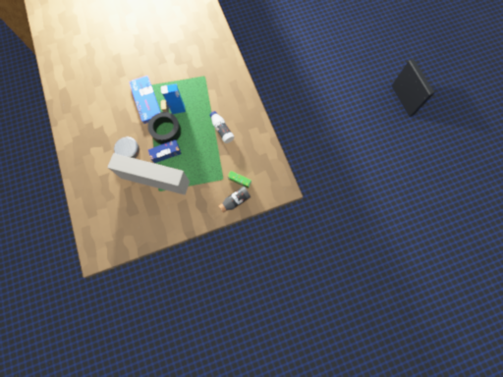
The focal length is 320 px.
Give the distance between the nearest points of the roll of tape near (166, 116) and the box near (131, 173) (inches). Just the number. 4.4
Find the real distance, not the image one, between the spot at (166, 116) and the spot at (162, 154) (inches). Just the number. 5.9
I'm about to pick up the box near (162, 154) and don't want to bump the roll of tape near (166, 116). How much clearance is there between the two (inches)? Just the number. 0.5
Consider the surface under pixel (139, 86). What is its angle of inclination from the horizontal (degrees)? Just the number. 0
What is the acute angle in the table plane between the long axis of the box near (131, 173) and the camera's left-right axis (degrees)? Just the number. 15
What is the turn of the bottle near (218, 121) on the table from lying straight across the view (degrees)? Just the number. 59
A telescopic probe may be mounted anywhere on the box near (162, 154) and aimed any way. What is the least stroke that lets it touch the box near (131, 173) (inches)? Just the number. 1.3
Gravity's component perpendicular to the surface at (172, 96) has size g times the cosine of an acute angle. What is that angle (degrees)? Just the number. 89
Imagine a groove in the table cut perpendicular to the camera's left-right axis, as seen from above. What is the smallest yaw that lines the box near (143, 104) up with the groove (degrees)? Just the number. 20
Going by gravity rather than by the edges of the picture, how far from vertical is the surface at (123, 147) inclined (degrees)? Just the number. 90
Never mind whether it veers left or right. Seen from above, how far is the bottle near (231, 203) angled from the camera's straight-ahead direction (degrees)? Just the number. 56
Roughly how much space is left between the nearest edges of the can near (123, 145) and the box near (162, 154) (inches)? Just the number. 1.7
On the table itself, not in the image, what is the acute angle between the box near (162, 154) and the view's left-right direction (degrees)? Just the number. 21
